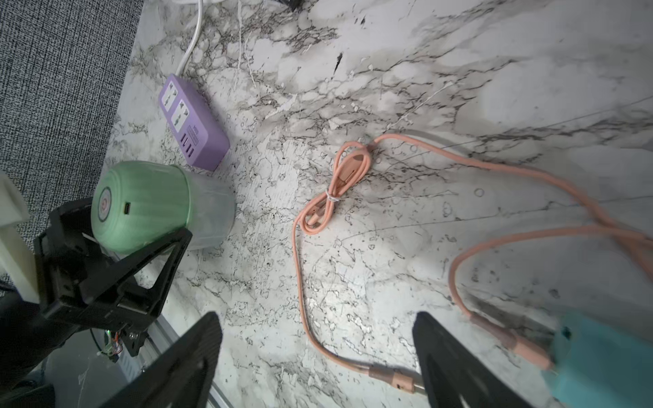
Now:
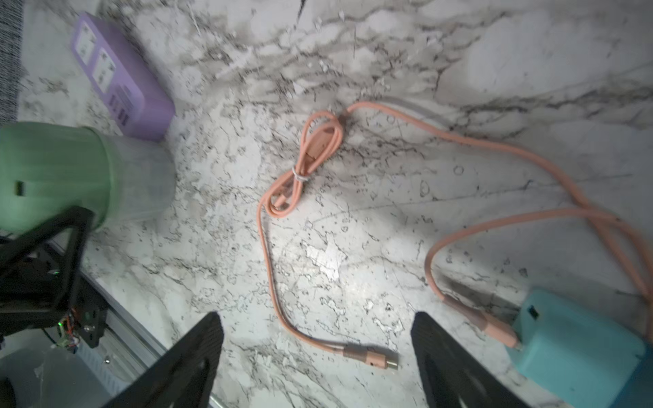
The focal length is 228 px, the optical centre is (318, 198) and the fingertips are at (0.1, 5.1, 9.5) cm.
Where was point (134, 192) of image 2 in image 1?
[204, 215]
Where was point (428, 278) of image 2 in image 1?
[454, 297]
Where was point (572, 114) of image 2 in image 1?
[586, 140]
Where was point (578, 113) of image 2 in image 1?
[592, 139]
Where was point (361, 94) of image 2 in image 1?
[387, 128]
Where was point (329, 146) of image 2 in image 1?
[358, 171]
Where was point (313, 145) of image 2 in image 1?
[344, 170]
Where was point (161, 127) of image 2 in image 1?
[217, 158]
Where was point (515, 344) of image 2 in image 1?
[549, 366]
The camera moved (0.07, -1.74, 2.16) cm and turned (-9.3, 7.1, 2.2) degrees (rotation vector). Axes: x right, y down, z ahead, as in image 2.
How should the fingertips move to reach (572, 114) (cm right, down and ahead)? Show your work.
In image 1: (586, 140)
Lens distortion: small
With the camera's turn undone = (586, 140) rotated by (9.3, -7.1, -2.2) degrees = (536, 99)
Shift in x = 536 - 572 = -36 px
Pixels from centre = 536 - 318 = 218 px
Depth = (focal length * move right - pixels from centre * move ahead) / shift = (228 * 0.07 - 218 * 2.16) / (-36) = (15.96 - 470.88) / (-36) = -454.92 / (-36) = 12.6 cm
Right of the camera ≈ 14.1 cm
Down from the camera ≈ -4.3 cm
From the fingertips = (right, down, depth) - fingertips = (14.1, -4.3, 12.6) - (0.1, 5.1, 9.5) = (14.0, -9.4, 3.1) cm
Between the fingers? no
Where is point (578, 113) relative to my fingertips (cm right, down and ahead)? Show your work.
In image 1: (592, 139)
Lens distortion: small
With the camera's turn undone = (592, 139) rotated by (9.3, -7.1, -2.2) degrees = (541, 98)
Shift in x = 541 - 578 = -37 px
Pixels from centre = 541 - 318 = 223 px
Depth = (focal length * move right - pixels from centre * move ahead) / shift = (228 * 0.07 - 223 * 2.16) / (-37) = (15.96 - 481.68) / (-37) = -465.72 / (-37) = 12.6 cm
Right of the camera ≈ 14.4 cm
Down from the camera ≈ -4.3 cm
From the fingertips = (right, down, depth) - fingertips = (14.4, -4.3, 12.6) - (0.1, 5.1, 9.5) = (14.3, -9.4, 3.1) cm
Between the fingers? no
